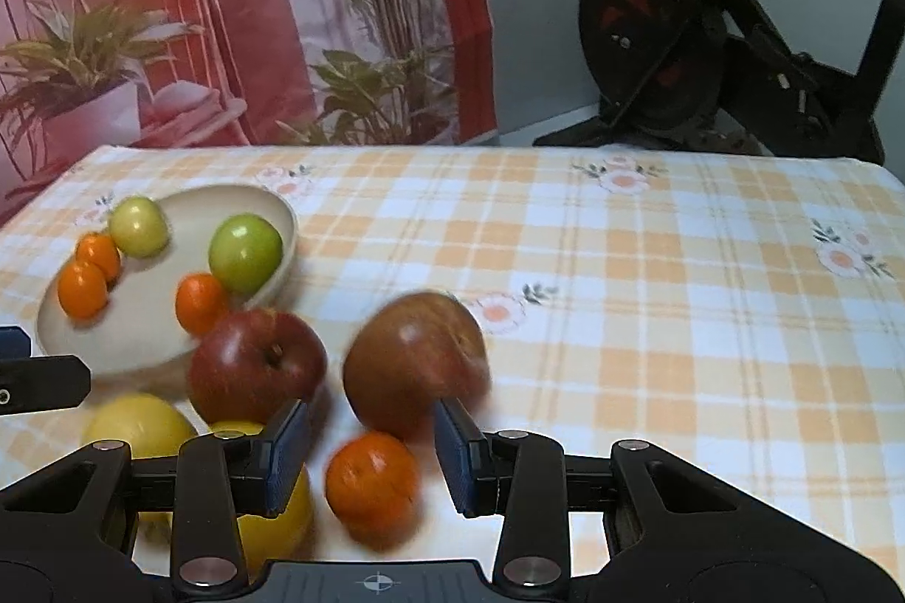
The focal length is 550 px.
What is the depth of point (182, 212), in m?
0.423
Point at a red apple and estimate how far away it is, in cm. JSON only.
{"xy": [258, 359], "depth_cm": 23.2}
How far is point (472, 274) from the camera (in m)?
0.327
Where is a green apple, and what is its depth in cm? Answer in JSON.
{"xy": [246, 249], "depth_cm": 32.2}
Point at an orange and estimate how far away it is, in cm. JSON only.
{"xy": [373, 476], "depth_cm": 20.0}
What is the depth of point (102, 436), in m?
0.216
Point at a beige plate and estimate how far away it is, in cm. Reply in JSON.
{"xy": [136, 333], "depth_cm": 33.8}
